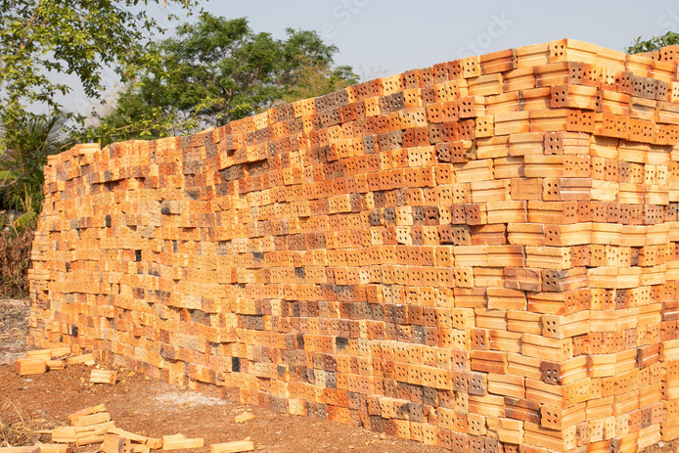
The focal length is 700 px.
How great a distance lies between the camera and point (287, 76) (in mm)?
24736

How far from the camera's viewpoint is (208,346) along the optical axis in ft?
27.1

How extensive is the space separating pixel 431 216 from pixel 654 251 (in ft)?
5.91

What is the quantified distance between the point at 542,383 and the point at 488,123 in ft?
6.52

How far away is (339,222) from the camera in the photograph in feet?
21.7

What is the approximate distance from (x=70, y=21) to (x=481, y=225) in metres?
13.7

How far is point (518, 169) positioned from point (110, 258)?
676 centimetres

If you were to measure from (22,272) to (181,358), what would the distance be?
805cm

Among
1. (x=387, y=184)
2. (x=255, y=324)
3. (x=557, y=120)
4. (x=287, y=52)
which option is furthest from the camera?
(x=287, y=52)

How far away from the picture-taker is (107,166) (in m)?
10.0

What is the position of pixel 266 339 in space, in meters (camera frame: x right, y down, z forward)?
(-0.76, 1.20, 7.46)

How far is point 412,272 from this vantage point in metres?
5.92

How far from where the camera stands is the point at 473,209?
5408 mm

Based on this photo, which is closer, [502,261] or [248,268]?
[502,261]

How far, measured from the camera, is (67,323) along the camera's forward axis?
11147 millimetres

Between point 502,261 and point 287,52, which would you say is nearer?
point 502,261

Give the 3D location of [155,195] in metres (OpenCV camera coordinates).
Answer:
(-2.35, -0.40, 9.15)

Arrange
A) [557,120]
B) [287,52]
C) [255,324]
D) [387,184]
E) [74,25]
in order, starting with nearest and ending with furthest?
[557,120], [387,184], [255,324], [74,25], [287,52]

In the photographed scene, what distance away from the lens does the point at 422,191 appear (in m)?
5.83

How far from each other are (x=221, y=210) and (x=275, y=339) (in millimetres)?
1694

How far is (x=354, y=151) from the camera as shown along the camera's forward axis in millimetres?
6379

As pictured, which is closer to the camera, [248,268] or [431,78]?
[431,78]

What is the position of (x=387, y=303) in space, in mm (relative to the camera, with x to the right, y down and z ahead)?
(427, 678, 6132)
